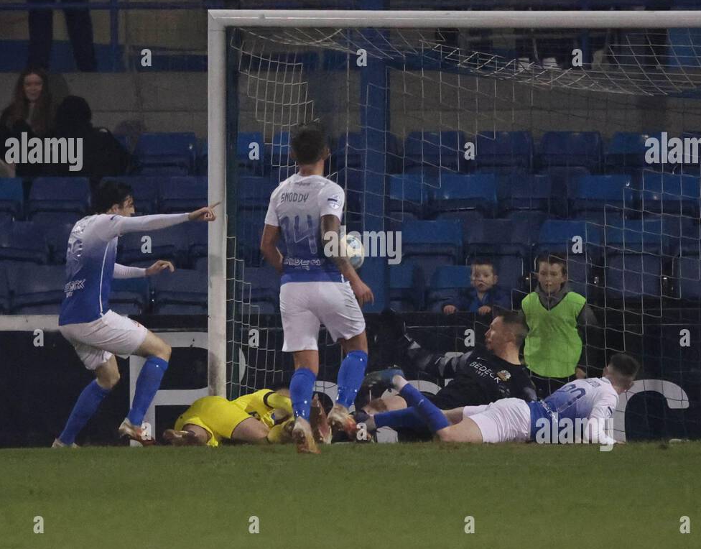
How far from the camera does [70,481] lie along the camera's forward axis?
24.1 feet

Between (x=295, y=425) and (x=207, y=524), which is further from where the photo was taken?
(x=295, y=425)

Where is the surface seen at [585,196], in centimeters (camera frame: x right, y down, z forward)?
(161, -53, 1026)

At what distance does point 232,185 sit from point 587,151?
307 centimetres

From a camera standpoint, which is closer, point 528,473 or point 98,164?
point 528,473

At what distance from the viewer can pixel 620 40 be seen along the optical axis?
1192cm

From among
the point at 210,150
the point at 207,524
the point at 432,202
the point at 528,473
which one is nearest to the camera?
the point at 207,524

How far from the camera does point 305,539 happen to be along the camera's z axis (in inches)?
222

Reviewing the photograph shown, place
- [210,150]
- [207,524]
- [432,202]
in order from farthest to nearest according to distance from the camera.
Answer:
[432,202] → [210,150] → [207,524]

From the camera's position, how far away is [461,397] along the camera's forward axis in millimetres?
8970

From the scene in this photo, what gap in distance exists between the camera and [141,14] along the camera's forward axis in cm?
1396

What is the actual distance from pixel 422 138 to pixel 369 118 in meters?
0.61

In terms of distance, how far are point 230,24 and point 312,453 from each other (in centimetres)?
266

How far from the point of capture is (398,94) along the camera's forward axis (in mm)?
10188

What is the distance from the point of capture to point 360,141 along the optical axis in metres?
9.57

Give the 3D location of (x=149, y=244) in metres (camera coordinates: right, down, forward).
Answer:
(-1.45, -0.21, 10.85)

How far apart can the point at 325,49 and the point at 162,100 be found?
3589mm

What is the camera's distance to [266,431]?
888 cm

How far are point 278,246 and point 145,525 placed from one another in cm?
303

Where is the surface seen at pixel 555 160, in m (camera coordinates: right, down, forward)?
(1.51, -0.84, 11.05)

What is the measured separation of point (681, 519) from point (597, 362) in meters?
3.24

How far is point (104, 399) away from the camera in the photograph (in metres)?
9.15

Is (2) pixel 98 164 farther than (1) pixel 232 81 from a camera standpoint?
Yes
